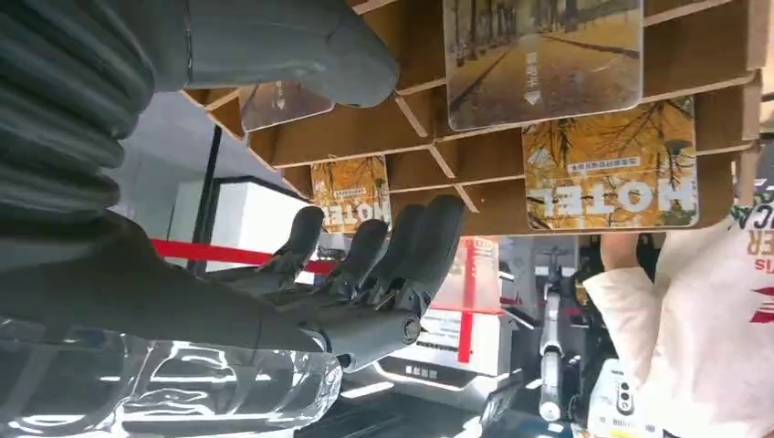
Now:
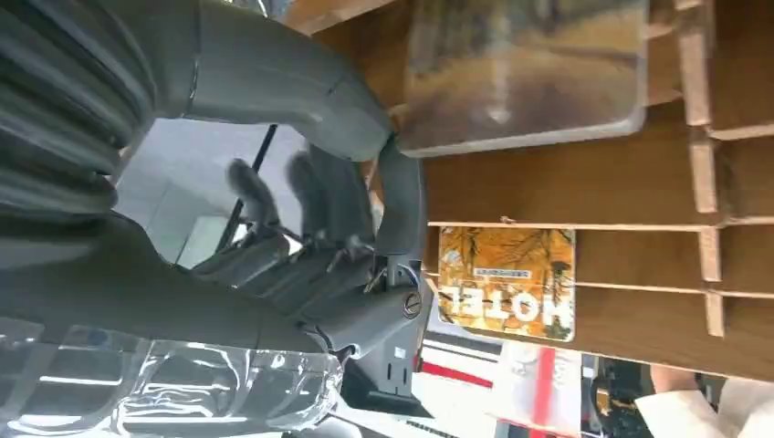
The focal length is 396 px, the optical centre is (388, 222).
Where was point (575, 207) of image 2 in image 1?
[368, 142]
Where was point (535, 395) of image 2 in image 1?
[464, 287]
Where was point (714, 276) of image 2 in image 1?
[451, 175]
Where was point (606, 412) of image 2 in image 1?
[585, 304]
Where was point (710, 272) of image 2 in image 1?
[448, 172]
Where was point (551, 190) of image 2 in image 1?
[357, 131]
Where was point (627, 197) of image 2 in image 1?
[393, 131]
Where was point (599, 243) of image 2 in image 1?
[402, 162]
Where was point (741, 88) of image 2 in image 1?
[413, 60]
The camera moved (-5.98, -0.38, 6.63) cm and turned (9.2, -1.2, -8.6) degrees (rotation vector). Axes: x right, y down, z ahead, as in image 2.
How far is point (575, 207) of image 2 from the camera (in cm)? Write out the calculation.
Same point in image 1: (368, 142)
Lens distortion: small
Corrected for the turn = (368, 142) rotated by (-9.2, 1.2, 8.6) degrees = (384, 205)
Parallax in x = 384 - 575 = -191 px
Pixels from centre = 384 - 388 = -4 px
Depth = (focal length * move right - pixels from centre * move ahead) / parallax = (396 * (-5.98) - (-4) * 6.63) / (-191) = (-2368.08 - (-26.52)) / (-191) = -2341.56 / (-191) = 12.3 cm
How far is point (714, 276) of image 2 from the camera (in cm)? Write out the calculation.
Same point in image 1: (451, 175)
Lens distortion: small
Corrected for the turn = (451, 175) rotated by (-9.2, 1.2, 8.6) degrees = (461, 249)
Parallax in x = 461 - 714 = -253 px
Pixels from centre = 461 - 388 = 73 px
Depth = (focal length * move right - pixels from centre * move ahead) / parallax = (396 * (-5.98) - 73 * 6.63) / (-253) = (-2368.08 - 483.99) / (-253) = -2852.07 / (-253) = 11.3 cm
